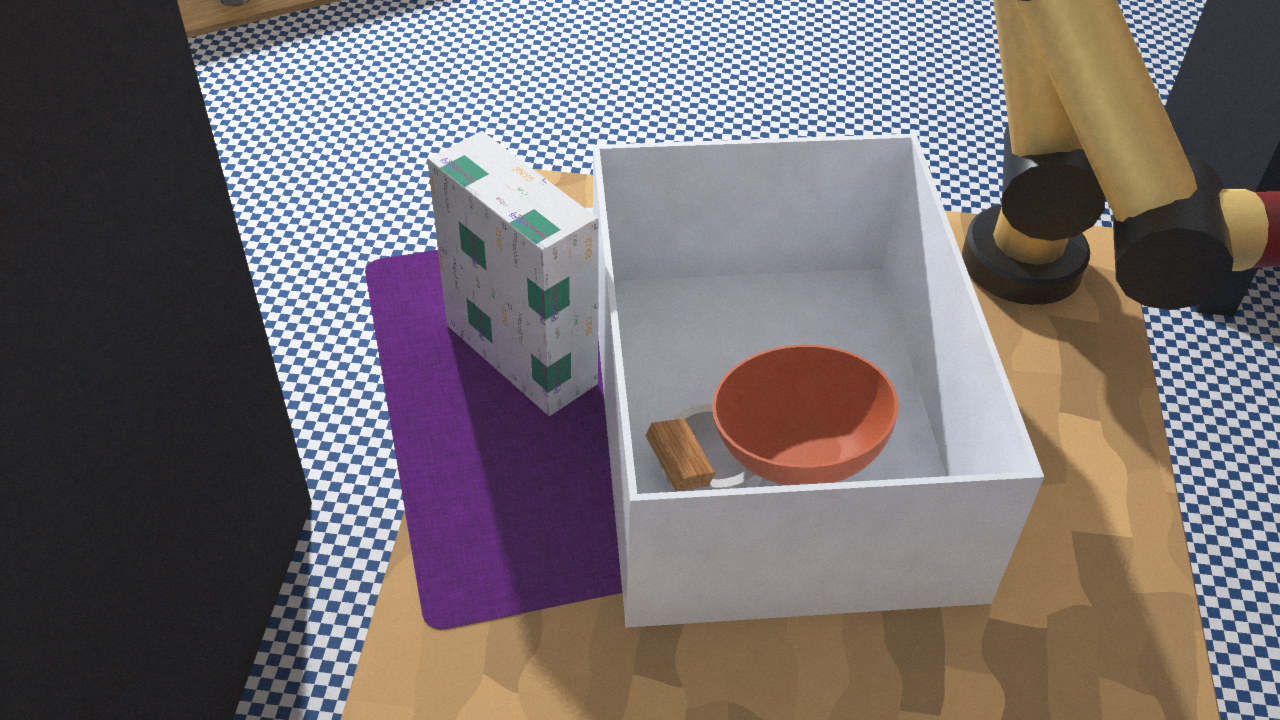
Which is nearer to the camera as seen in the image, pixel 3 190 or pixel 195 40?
pixel 3 190

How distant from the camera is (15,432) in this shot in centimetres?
112.2

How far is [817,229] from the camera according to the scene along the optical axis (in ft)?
4.20

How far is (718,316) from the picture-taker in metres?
1.28

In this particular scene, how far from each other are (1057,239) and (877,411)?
284 millimetres

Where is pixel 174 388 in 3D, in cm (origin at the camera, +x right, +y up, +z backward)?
(-51.3, -3.1, -143.7)

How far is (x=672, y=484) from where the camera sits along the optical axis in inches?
42.99

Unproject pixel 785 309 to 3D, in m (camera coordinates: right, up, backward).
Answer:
(0.143, 0.050, -1.286)

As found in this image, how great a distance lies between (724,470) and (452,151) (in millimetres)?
364

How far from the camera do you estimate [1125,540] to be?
1.11 meters

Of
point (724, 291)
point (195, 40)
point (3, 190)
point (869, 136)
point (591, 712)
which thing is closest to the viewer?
point (591, 712)

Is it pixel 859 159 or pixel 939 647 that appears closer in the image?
pixel 939 647

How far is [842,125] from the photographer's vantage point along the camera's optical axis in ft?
8.68

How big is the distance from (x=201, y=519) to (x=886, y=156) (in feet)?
2.98

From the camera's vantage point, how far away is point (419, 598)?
105.6 centimetres

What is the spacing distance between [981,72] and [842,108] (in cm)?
34.1

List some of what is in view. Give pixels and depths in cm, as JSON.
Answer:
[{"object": "box", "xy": [517, 270], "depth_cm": 108.8}]

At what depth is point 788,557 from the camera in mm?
989
